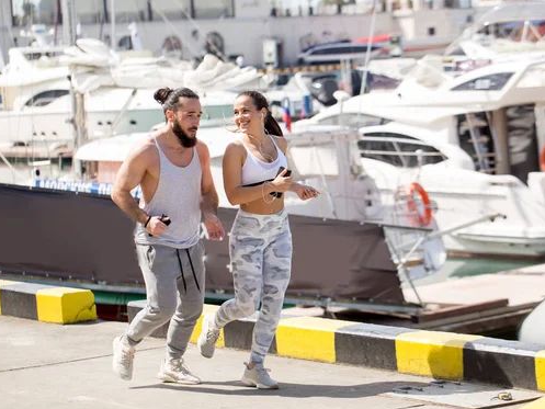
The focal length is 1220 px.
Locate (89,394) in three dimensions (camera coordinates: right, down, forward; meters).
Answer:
(-1.01, 1.04, 6.72)

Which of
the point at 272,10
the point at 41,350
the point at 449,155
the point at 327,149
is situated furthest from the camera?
the point at 272,10

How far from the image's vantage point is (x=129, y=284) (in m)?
13.2

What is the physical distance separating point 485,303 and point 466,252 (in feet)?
26.2

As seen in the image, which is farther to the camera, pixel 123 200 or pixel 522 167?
pixel 522 167

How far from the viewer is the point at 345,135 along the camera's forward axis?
58.9ft

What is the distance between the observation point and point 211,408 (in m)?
6.35

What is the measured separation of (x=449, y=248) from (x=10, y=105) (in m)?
9.75

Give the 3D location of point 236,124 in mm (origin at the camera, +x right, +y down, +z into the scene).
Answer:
(-205, -453, 6903)

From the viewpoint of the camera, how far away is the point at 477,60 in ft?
89.4

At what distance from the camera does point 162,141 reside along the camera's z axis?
6672mm

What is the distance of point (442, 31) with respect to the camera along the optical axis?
68204mm

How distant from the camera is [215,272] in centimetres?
1368

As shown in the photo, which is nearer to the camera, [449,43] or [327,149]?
[327,149]

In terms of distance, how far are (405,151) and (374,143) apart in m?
0.70

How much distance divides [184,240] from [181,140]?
1.79 ft

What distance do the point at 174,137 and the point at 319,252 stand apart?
23.3ft

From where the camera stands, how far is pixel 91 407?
6.39 m

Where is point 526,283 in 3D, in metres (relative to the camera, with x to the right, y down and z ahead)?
(3.55, 1.10, 17.01)

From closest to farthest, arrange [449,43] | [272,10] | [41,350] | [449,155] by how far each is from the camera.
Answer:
1. [41,350]
2. [449,155]
3. [449,43]
4. [272,10]

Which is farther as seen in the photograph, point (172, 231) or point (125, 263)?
point (125, 263)

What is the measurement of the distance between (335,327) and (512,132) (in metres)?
16.2

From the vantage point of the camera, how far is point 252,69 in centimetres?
2022
